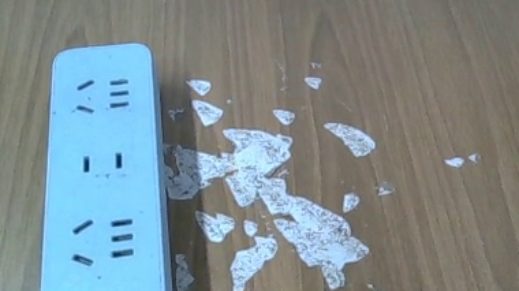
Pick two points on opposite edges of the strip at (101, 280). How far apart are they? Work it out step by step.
Real span ≈ 4.6 cm
Edges: (39, 284), (172, 277)
Span in pixels = √((172 - 39)² + (284 - 277)²) = 133 px
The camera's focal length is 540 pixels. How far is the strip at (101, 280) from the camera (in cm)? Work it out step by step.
Distance from the camera = focal length · real span / span in pixels = 540 · 4.6 / 133 = 18.7 cm
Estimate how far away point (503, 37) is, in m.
0.309
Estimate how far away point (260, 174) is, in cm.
25.2
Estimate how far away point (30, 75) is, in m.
0.268
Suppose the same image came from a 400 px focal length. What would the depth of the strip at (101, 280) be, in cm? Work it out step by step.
Distance from the camera = focal length · real span / span in pixels = 400 · 4.6 / 133 = 13.8 cm
